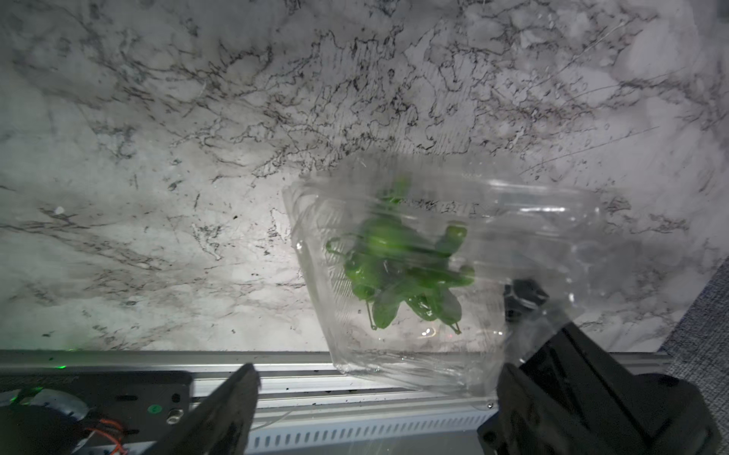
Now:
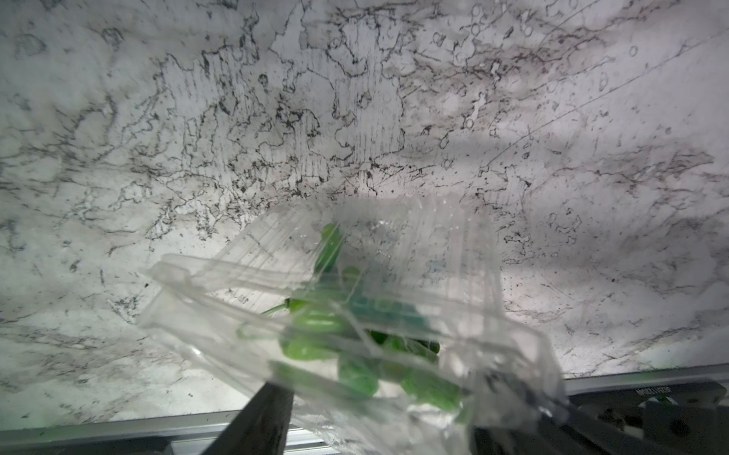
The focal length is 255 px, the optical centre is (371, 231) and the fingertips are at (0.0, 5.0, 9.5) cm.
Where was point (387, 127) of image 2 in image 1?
[461, 134]
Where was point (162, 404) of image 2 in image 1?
[202, 338]
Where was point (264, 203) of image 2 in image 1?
[359, 168]
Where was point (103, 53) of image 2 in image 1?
[279, 12]
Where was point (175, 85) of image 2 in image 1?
[326, 56]
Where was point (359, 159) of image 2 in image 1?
[436, 151]
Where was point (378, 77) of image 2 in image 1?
[466, 96]
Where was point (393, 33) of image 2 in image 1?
[483, 69]
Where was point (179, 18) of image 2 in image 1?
[347, 8]
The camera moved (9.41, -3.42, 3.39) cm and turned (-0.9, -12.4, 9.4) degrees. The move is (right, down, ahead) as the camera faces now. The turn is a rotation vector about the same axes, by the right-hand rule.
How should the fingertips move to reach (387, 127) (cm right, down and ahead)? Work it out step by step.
In image 1: (461, 134)
Lens distortion: small
Corrected for the turn = (461, 134) rotated by (0.9, 12.4, -9.4) degrees = (510, 99)
Shift in x = 510 − 387 = 123 px
Pixels from centre = 510 − 371 = 139 px
Depth = (focal length × move right − pixels from centre × move ahead) / shift = (255 × 9.41 − 139 × 3.39) / 123 = (2399.55 − 471.21) / 123 = 1928.34 / 123 = 15.7 cm
Right of the camera ≈ 1.0 cm
Down from the camera ≈ -6.0 cm
Offset = (right, down, depth) − fingertips = (1.0, -6.0, 15.7) − (0.0, 5.0, 9.5) = (1.0, -11.0, 6.2) cm
Would the fingertips close on that exact spot? no
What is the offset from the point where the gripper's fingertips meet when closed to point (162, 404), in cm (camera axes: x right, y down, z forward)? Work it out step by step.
In image 1: (202, 338)
Lens distortion: small
Corrected for the turn = (202, 338) rotated by (0.9, 12.4, -9.4) degrees = (290, 342)
Shift in x = 290 − 162 = 128 px
Pixels from centre = 290 − 371 = -81 px
Depth = (focal length × move right − pixels from centre × move ahead) / shift = (255 × 9.41 − (-81) × 3.39) / 128 = (2399.55 − (-274.59)) / 128 = 2674.14 / 128 = 20.9 cm
Right of the camera ≈ -17.2 cm
Down from the camera ≈ 13.4 cm
Offset = (right, down, depth) − fingertips = (-17.2, 13.4, 20.9) − (0.0, 5.0, 9.5) = (-17.2, 8.4, 11.4) cm
Would the fingertips close on that exact spot? no
